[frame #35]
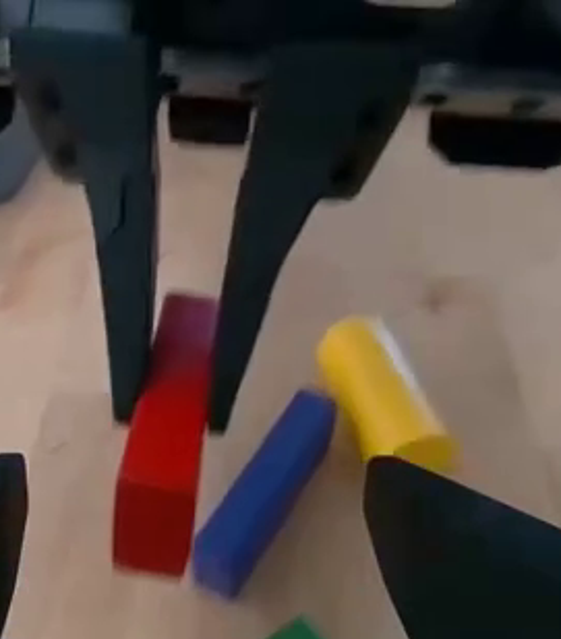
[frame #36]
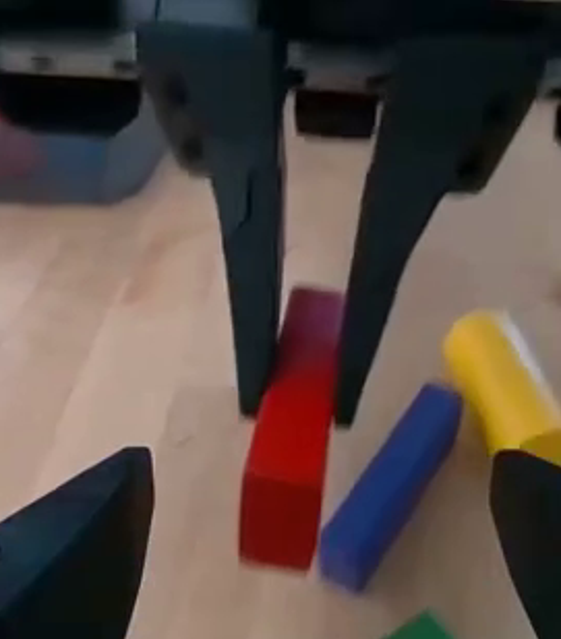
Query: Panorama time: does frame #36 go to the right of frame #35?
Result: no
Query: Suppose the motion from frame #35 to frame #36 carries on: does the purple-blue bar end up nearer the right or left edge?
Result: right
